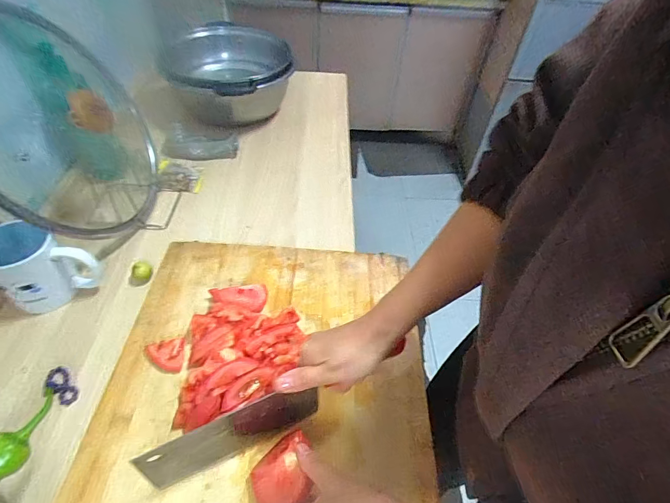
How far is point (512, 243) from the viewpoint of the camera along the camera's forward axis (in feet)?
0.668

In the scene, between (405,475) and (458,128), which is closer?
(405,475)

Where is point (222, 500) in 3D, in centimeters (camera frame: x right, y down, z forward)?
(-10.8, 23.9, 36.2)

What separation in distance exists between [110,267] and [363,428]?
1.391 ft

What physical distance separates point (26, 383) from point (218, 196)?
0.373 m

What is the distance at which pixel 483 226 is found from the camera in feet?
1.021

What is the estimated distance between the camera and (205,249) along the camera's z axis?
56.5cm

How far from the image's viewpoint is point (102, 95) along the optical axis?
0.617 m

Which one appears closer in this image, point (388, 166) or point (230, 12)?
point (230, 12)

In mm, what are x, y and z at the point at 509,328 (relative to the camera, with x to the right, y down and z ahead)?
(72, 32, 155)

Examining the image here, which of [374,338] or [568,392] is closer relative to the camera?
[568,392]

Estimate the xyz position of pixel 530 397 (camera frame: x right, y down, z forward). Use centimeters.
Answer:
(8.0, 6.0, 15.4)

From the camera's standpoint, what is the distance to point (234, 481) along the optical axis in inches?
14.69

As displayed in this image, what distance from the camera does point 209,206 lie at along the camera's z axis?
0.647 m

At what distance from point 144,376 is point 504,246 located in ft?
1.354

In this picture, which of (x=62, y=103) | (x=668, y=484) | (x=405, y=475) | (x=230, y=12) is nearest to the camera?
(x=668, y=484)

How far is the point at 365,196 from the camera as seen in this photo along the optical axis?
184.8 cm

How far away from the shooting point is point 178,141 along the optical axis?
71.7 cm

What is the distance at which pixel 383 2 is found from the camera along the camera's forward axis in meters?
1.537

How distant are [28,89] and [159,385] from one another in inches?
19.80

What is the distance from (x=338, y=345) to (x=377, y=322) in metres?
0.041

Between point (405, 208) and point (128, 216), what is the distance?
1377mm

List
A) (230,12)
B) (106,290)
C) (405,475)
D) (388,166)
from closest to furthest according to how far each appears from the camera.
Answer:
1. (405,475)
2. (106,290)
3. (230,12)
4. (388,166)
